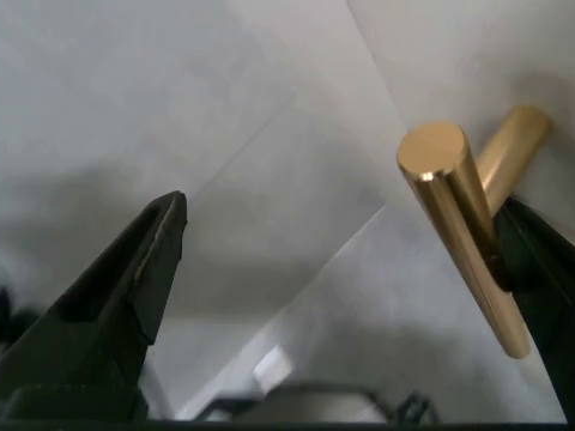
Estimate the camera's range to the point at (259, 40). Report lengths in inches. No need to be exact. 20 in
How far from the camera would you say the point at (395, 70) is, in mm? 271 mm
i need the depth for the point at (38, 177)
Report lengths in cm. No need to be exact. 53 cm
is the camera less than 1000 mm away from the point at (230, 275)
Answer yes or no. Yes
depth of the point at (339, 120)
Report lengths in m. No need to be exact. 0.58 m
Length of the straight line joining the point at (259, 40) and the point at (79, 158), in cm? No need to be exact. 28 cm
